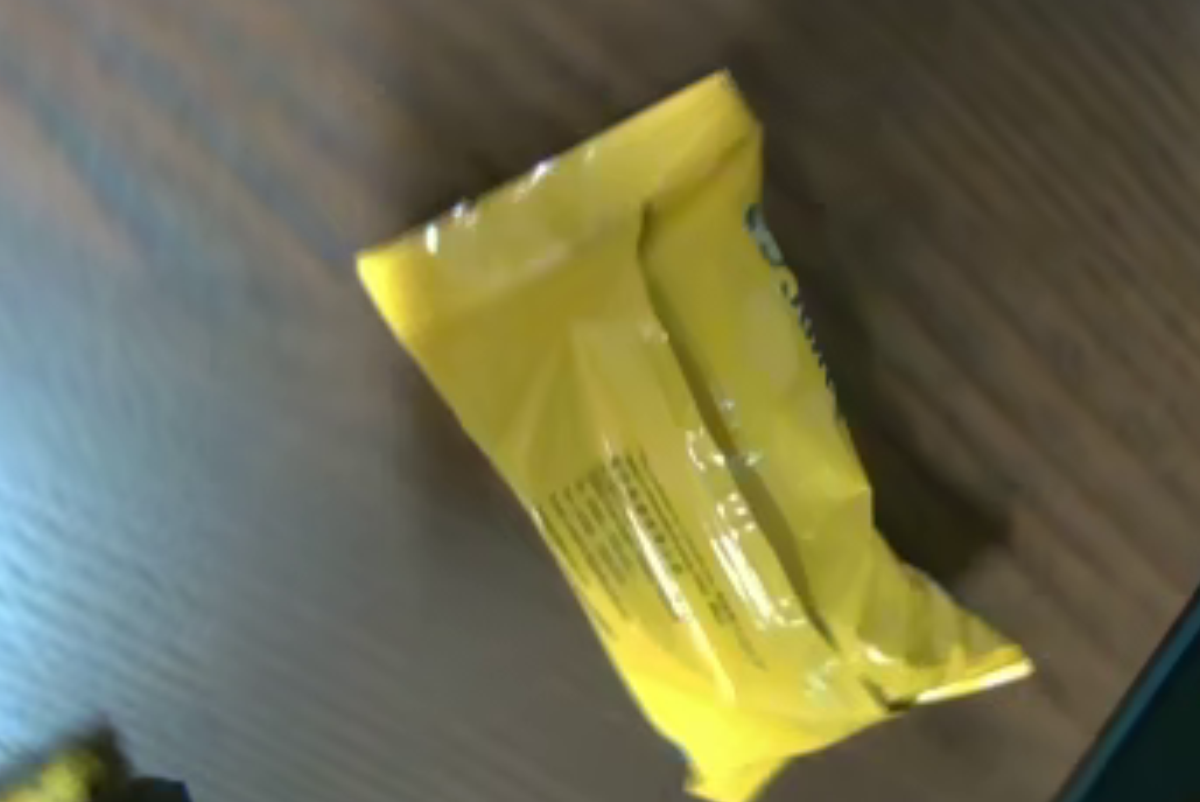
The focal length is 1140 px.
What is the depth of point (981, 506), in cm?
22.0
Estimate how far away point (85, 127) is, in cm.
16.2
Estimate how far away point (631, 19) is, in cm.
18.2
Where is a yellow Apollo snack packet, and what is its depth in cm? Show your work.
Location: (593, 306)
Endpoints: (542, 167), (835, 741)
Span in pixels = √((835 − 542)² + (741 − 167)²) = 644 px
Physical span ≈ 9.9 cm
Depth = focal length × physical span / span in pixels = 1140 × 9.9 / 644 = 17.5 cm
